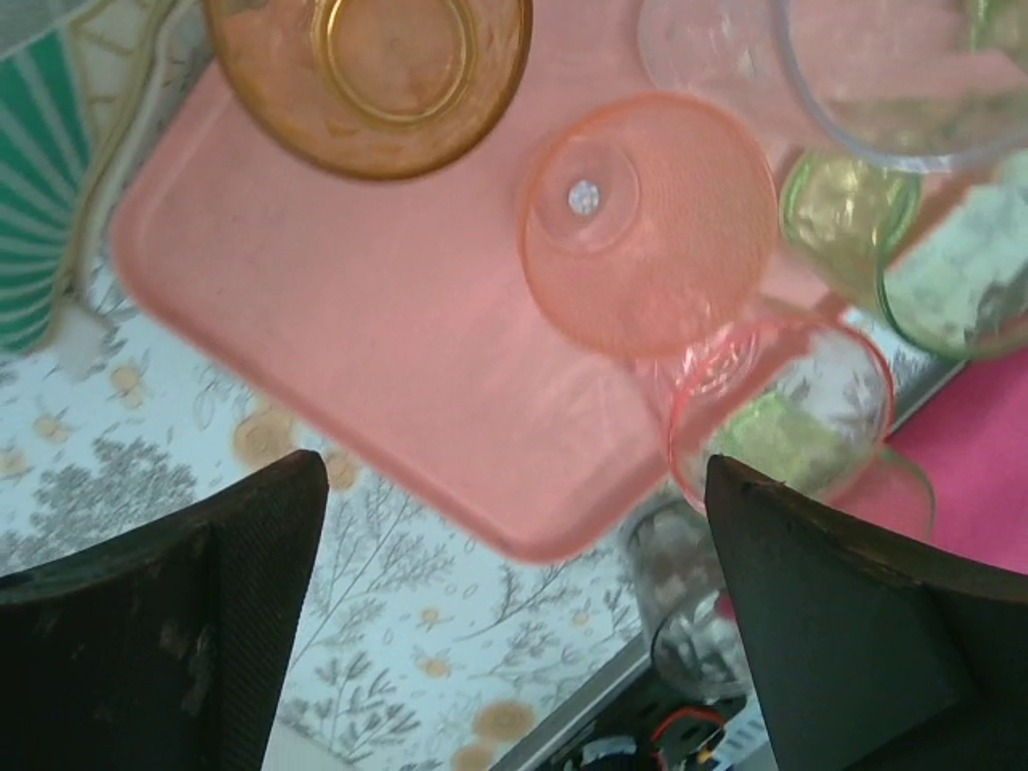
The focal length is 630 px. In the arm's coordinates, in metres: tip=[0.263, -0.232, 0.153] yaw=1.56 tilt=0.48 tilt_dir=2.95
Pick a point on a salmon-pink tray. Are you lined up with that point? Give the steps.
Salmon-pink tray: at (370, 304)
Going straight down, the gripper lands at: (486, 301)
Offset right in the picture ~ -0.052 m
Offset up in the picture ~ 0.001 m
Picture right, in the arm's axes = (cos(yaw), sin(yaw)) = (cos(1.56), sin(1.56)) = (0.011, 1.000)
Picture up, in the arm's axes = (-sin(yaw), cos(yaw)) = (-1.000, 0.011)
Move = offset right * picture right + offset up * picture up = -0.052 * (0.011, 1.000) + 0.001 * (-1.000, 0.011) = (-0.002, -0.052) m
Target = tip + move = (0.263, -0.232) + (-0.002, -0.052) = (0.261, -0.284) m
Distance to move = sqrt((-0.002)**2 + (-0.052)**2) = 0.052 m
Lined up (within 0.02 m)? 0.052 >= 0.02, so no
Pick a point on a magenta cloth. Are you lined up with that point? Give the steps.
Magenta cloth: at (966, 437)
Going straight down, the gripper lands at: (486, 301)
Offset right in the picture ~ 0.234 m
Offset up in the picture ~ -0.069 m
Picture right, in the arm's axes = (cos(yaw), sin(yaw)) = (cos(1.56), sin(1.56)) = (0.011, 1.000)
Picture up, in the arm's axes = (-sin(yaw), cos(yaw)) = (-1.000, 0.011)
Move = offset right * picture right + offset up * picture up = 0.234 * (0.011, 1.000) + (-0.069) * (-1.000, 0.011) = (0.072, 0.233) m
Target = tip + move = (0.263, -0.232) + (0.072, 0.233) = (0.335, 0.001) m
Distance to move = sqrt(0.072**2 + 0.233**2) = 0.244 m
Lined up (within 0.02 m)? 0.244 >= 0.02, so no
